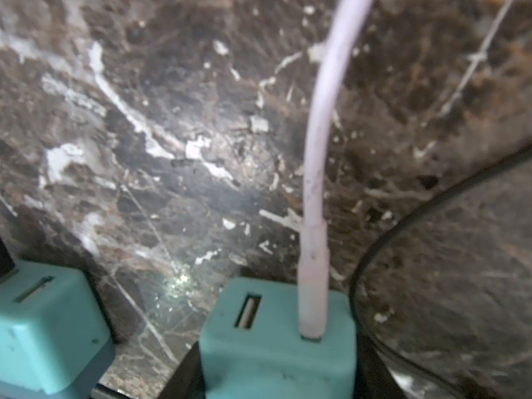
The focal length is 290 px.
the teal USB charger located at 278,380 camera distance	7 cm
